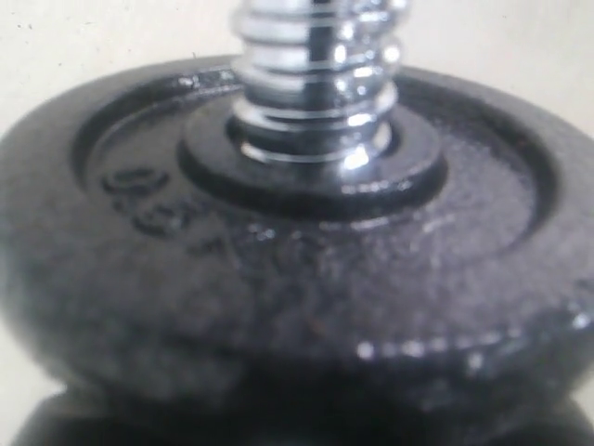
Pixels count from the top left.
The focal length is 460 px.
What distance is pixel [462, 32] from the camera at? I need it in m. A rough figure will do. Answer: 0.21
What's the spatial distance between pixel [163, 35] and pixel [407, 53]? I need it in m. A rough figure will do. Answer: 0.11
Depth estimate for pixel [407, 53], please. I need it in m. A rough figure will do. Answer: 0.21
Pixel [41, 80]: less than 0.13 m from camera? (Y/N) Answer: N
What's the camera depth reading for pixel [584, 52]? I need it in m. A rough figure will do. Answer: 0.20
